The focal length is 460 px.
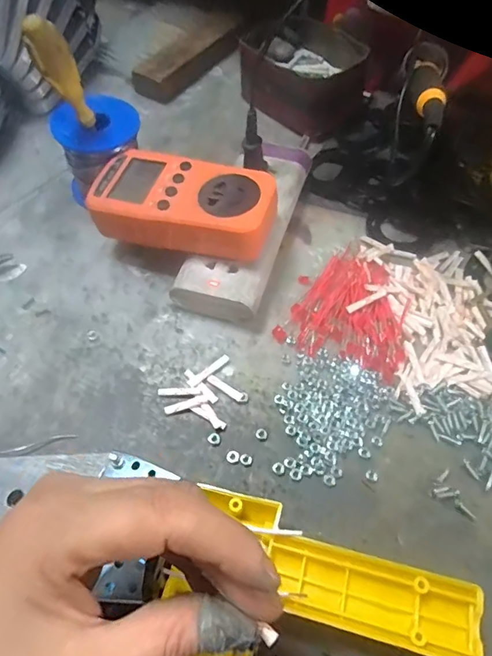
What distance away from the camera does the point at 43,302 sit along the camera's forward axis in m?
0.336

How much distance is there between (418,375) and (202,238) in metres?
0.175

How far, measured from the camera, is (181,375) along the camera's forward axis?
308 mm

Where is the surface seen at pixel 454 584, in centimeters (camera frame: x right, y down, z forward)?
(9.7, 11.9, 21.2)

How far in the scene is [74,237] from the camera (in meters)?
0.374

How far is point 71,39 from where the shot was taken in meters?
0.450

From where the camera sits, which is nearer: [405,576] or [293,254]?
[405,576]

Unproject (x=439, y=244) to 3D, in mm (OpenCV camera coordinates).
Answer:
(160, -69, 380)

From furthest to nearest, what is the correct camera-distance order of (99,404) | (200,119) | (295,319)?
(200,119) > (295,319) > (99,404)

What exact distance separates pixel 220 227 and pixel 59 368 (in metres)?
0.143

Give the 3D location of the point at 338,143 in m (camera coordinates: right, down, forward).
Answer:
(0.088, -0.177, 0.440)

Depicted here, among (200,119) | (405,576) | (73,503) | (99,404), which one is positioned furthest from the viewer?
(200,119)

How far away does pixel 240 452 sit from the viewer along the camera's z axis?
11.12 inches

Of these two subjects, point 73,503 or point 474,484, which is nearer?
point 73,503

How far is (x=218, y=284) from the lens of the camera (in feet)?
1.043

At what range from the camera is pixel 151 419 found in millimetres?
292

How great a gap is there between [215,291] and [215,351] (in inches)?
1.64

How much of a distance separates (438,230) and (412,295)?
79 millimetres

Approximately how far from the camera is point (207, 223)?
0.304m

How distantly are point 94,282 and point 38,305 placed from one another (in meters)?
0.043

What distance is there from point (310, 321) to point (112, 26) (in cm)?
44.9

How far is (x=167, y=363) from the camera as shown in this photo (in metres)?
0.314

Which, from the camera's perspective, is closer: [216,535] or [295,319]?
[216,535]
